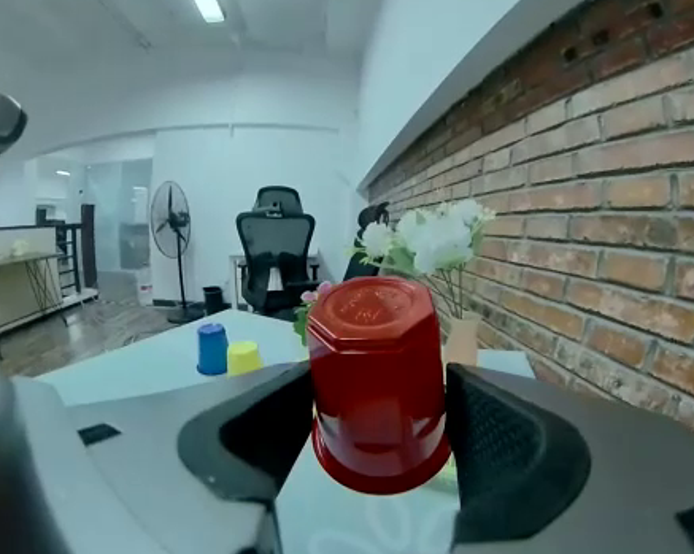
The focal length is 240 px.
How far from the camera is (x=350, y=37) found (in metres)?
1.926

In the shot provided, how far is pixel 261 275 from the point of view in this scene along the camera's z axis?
1.681 metres

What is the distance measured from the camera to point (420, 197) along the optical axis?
1066 mm

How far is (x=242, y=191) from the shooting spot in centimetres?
254.3

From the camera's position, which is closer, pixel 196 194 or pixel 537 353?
pixel 537 353

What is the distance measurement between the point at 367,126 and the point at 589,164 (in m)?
1.772

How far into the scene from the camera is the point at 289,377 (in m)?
0.085

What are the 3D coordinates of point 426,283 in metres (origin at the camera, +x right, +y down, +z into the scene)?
(0.344, 0.032, 1.007)

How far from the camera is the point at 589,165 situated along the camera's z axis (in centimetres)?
26.0

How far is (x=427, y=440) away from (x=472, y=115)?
33.36 inches

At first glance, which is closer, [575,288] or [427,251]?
[427,251]

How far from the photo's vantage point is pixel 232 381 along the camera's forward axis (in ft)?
0.248

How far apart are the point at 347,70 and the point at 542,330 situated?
3257 mm

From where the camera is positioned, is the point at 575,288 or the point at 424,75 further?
the point at 424,75

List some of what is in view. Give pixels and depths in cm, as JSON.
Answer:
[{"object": "upturned red cup", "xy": [378, 386], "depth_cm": 7.6}]

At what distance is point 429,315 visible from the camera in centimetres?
8.0

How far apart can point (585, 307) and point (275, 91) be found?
325.8 centimetres

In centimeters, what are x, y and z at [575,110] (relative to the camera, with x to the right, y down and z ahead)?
(41.4, -30.2, 25.8)
